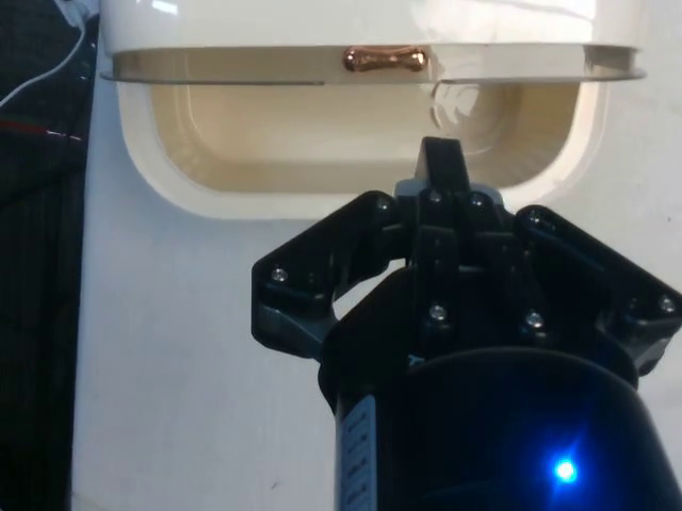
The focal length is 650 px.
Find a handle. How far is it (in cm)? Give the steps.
Position in the image: (385, 58)
Opposite edges: (343, 59), (427, 59)
Size in pixels = 427 - 343 = 84 px
True size ≈ 4.4 cm
Distance = focal length × true size / size in pixels = 650 × 4.4 / 84 = 34.0 cm
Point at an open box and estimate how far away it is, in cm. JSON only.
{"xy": [139, 161], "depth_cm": 46.3}
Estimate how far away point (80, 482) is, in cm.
72.4
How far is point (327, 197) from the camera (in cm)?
48.4
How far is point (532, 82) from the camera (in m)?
0.354
